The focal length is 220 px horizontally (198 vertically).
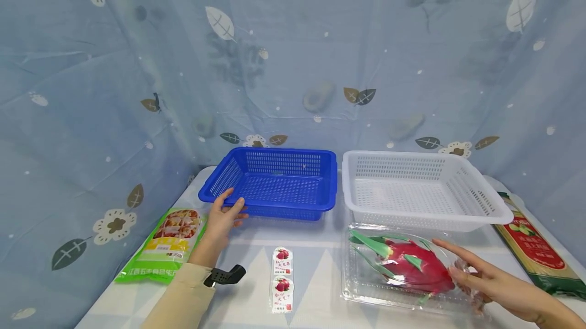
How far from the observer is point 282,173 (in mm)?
753

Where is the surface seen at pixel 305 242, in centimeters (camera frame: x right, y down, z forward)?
(2.5, 21.2, 53.4)

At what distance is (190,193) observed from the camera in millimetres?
713

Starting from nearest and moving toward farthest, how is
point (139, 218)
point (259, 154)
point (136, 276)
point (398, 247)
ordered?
point (398, 247) → point (136, 276) → point (139, 218) → point (259, 154)

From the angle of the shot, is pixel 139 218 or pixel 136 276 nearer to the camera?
pixel 136 276

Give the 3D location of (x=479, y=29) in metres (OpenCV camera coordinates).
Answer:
(0.383, -0.313, 0.450)

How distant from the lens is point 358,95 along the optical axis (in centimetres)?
58.0

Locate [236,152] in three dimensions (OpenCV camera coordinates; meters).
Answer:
(-0.191, -0.045, 0.700)

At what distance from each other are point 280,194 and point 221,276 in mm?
315

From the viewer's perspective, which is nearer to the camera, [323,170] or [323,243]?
[323,243]

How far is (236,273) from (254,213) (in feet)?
0.732

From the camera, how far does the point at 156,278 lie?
1.532 ft

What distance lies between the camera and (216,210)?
48.2 cm

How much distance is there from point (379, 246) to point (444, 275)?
0.111 m

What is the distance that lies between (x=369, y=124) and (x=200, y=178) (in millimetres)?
613

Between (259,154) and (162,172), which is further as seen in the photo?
(259,154)

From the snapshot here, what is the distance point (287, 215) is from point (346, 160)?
245 mm

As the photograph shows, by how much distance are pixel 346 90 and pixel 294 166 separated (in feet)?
1.014

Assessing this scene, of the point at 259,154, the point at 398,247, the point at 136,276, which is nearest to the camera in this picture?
the point at 398,247

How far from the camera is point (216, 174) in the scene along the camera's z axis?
0.615 meters

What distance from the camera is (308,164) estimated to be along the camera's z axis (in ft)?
2.361

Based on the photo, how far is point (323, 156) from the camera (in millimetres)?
694

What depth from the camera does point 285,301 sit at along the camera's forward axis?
0.426 m
